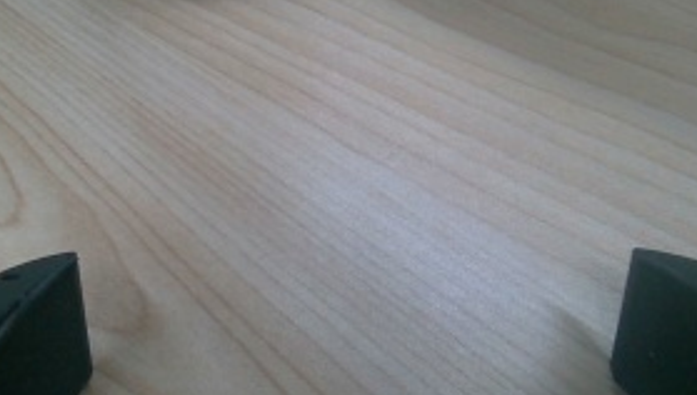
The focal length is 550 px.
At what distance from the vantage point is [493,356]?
0.409 feet

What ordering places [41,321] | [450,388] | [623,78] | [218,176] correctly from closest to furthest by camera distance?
1. [41,321]
2. [450,388]
3. [218,176]
4. [623,78]

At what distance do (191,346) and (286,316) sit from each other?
0.074ft

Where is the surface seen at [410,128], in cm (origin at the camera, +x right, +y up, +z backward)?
(1.7, 1.9, -15.4)

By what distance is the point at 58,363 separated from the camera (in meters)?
0.077

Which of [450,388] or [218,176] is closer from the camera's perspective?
[450,388]

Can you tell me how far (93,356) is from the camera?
114 millimetres

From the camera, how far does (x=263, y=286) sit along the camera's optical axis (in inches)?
5.02

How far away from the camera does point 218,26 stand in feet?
0.552

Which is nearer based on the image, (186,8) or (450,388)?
(450,388)

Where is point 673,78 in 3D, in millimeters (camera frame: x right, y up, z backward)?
(95, 35, -172)

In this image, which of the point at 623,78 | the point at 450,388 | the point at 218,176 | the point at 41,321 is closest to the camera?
the point at 41,321

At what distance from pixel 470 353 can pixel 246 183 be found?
0.069 metres

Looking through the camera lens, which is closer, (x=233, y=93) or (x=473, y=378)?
(x=473, y=378)

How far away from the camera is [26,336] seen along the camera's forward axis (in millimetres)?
68

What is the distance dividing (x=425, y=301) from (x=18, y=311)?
0.088 meters

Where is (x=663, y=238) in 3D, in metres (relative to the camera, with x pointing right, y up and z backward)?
(0.079, -0.011, -0.144)

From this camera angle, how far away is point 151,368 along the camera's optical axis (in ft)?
0.377

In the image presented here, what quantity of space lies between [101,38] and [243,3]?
1.79 inches

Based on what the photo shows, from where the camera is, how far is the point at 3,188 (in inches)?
5.26

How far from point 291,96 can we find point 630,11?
11.3cm

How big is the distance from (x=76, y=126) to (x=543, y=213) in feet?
0.418

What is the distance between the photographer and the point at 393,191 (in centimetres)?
14.4
